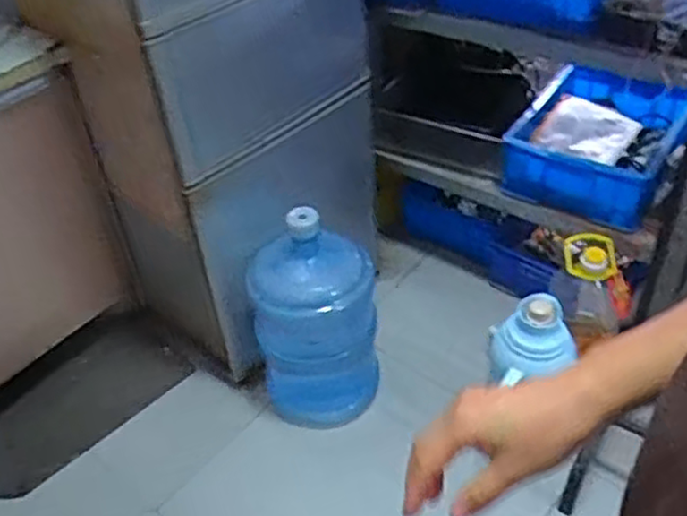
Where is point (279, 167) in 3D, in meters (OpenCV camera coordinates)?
(-0.129, -0.181, 1.415)

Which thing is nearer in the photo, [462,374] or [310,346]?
[310,346]

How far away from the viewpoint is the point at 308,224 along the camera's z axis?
125.4cm

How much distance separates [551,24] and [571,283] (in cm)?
49.3

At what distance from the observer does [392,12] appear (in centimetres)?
139.8

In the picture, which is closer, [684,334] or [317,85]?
[684,334]

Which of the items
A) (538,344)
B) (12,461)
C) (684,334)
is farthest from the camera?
(12,461)

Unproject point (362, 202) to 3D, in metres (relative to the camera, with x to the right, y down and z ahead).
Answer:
(0.048, -0.141, 1.781)

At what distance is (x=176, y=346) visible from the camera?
169.1 cm

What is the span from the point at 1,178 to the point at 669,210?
1265mm

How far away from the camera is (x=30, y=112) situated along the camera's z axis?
1.203 m

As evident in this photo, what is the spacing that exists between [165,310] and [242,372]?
28.6cm

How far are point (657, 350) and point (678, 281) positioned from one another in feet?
3.446

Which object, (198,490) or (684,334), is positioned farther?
(198,490)

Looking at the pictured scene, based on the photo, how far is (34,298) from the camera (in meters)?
1.557

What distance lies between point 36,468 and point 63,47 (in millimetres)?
870

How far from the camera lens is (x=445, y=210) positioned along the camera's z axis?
1.861 meters

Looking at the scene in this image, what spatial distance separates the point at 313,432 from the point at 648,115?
104.2 cm

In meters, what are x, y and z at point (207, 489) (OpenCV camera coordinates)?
(-0.268, 0.456, 1.394)

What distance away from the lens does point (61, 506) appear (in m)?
1.334

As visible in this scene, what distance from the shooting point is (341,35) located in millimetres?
1498

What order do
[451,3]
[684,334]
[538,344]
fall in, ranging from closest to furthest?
[684,334] → [538,344] → [451,3]

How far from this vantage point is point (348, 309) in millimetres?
1309
